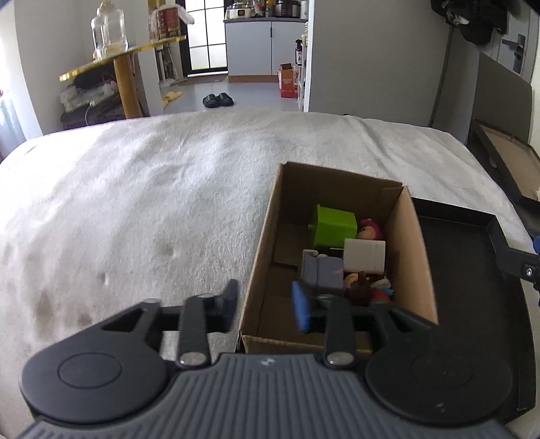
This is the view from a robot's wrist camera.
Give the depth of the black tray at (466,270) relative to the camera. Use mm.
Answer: 263
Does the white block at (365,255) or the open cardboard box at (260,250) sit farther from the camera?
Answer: white block
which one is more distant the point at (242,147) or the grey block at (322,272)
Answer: point at (242,147)
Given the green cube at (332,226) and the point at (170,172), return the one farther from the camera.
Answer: point at (170,172)
